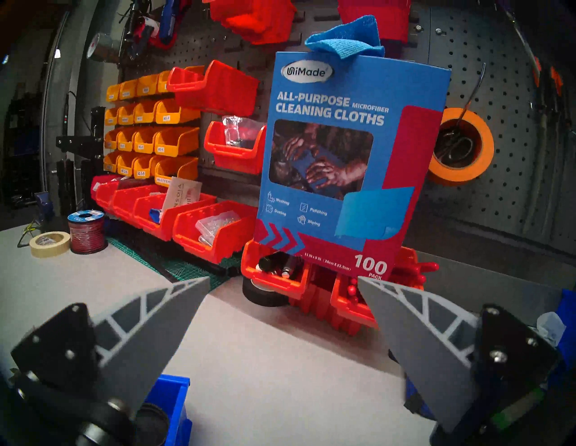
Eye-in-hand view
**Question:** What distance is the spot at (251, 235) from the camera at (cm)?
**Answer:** approx. 45.9cm

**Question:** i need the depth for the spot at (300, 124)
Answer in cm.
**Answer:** approx. 23.4cm

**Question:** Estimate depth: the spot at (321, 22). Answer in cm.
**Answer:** approx. 36.6cm

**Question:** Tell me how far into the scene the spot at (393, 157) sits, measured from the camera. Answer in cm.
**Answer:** approx. 20.6cm

